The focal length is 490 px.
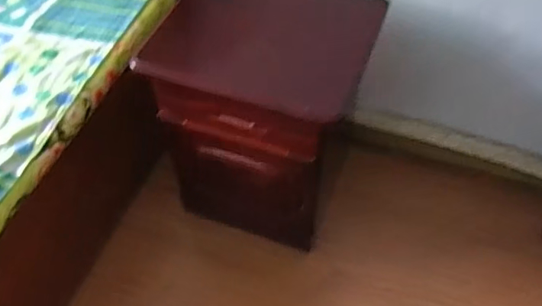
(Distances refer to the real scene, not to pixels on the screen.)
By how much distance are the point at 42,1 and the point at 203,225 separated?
0.70 m

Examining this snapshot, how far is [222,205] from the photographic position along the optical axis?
50.03 inches

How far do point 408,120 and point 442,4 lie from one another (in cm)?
32.2

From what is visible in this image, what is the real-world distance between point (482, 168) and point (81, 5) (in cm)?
114.3

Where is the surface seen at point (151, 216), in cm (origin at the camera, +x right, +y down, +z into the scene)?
(-33.0, 17.6, 135.1)

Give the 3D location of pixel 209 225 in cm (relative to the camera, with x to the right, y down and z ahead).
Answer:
(-16.8, 19.6, 133.7)

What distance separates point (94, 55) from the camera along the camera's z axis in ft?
3.58

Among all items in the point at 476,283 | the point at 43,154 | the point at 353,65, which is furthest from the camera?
the point at 476,283

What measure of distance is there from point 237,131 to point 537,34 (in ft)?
2.58

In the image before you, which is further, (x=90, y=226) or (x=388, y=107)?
(x=388, y=107)

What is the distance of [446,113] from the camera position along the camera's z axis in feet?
4.54

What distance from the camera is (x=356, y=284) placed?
1.26 metres

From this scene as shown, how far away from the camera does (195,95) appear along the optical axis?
37.76 inches

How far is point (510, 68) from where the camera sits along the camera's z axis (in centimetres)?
127.6

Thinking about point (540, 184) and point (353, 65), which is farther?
point (540, 184)

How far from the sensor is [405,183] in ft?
4.79

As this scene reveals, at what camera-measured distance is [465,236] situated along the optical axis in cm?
141.2

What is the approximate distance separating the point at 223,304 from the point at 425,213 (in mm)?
645

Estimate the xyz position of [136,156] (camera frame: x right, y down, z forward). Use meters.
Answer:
(-0.375, 0.010, 1.362)

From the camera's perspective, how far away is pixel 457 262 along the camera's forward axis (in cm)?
141.3

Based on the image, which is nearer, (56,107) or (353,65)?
(56,107)

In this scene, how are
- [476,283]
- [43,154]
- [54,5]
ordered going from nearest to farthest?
[43,154]
[54,5]
[476,283]

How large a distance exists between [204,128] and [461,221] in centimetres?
82.4
